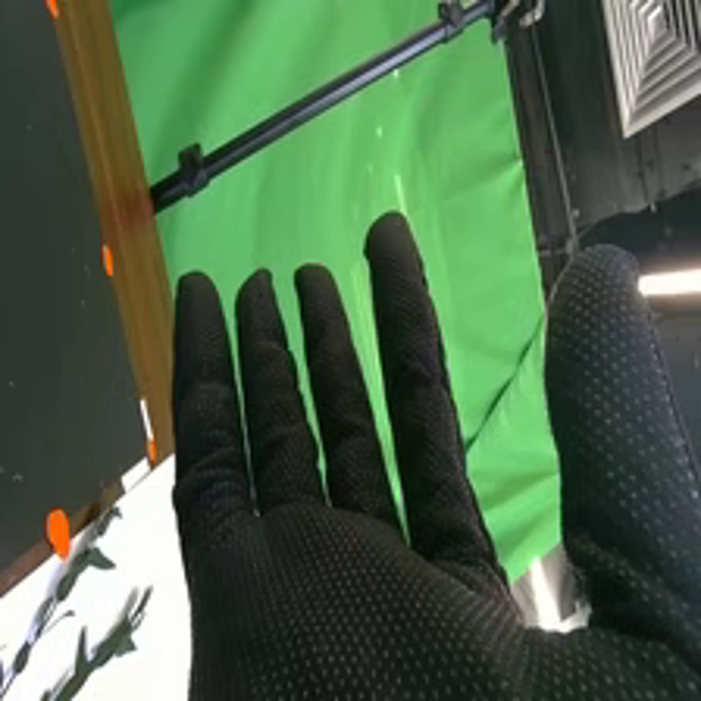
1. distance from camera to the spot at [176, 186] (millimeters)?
480
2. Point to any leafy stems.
[123, 639]
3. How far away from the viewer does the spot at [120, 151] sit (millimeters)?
388
